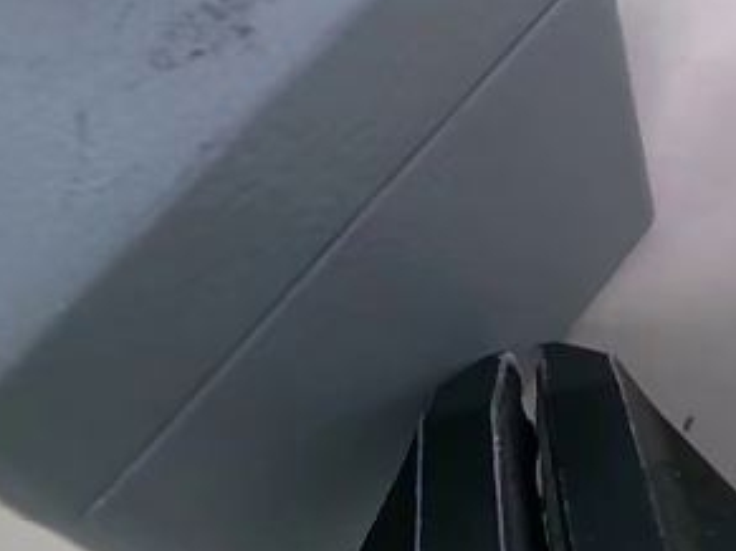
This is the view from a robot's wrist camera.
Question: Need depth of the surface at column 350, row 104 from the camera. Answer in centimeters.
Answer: Maybe 7.1 cm.

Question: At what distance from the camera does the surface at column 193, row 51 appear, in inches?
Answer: 2.8 in or so.

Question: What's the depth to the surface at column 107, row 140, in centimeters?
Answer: It's about 7.0 cm away.

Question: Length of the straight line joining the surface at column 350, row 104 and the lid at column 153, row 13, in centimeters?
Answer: They're about 1.6 cm apart.

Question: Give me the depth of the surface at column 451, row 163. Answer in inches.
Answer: I'd estimate 3.1 in.

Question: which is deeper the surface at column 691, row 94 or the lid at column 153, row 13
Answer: It would be the surface at column 691, row 94.

